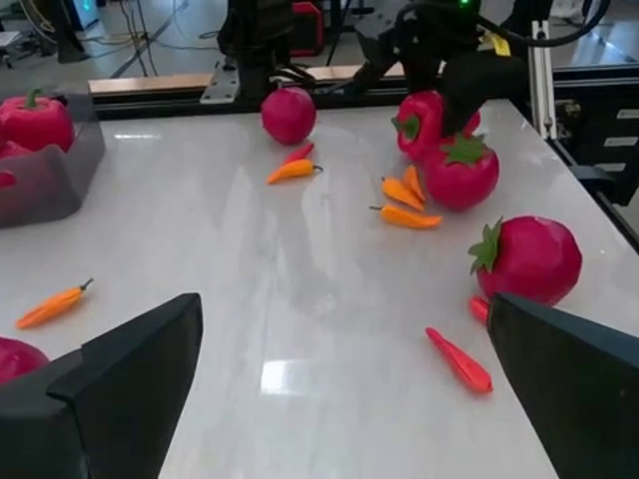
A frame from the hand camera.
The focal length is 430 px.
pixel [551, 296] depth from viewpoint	0.30 m
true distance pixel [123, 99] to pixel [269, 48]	0.26 m
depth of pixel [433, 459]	0.26 m
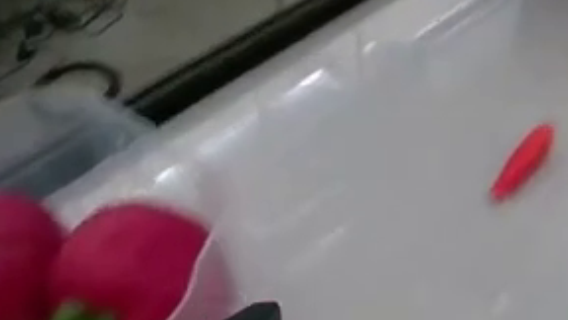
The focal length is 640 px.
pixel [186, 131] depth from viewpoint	0.44 m
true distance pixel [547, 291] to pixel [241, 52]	0.28 m
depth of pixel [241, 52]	0.48 m
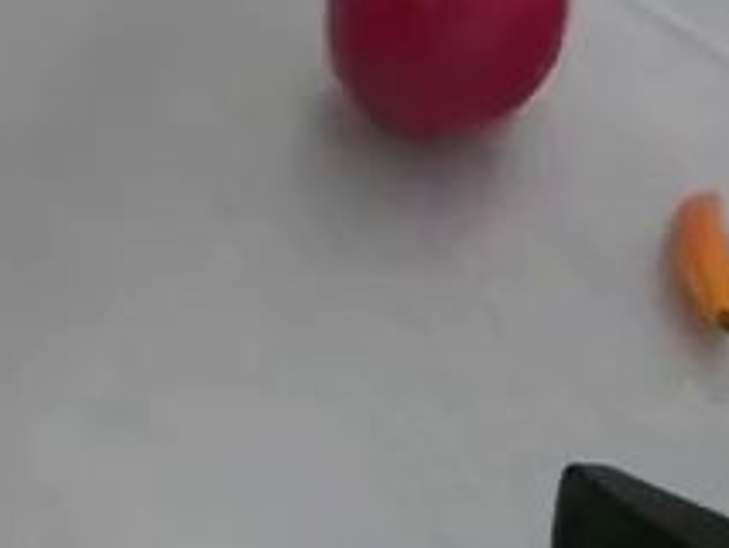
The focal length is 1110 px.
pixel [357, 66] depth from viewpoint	0.32 m
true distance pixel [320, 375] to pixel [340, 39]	0.10 m
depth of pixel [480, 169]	0.36 m
